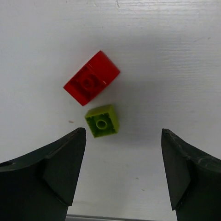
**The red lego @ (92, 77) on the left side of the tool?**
yes

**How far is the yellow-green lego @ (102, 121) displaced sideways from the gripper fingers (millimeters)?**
29 millimeters left

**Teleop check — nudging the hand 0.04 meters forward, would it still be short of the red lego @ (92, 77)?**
yes

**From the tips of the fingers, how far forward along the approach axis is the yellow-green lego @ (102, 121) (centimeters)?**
5.1 centimeters

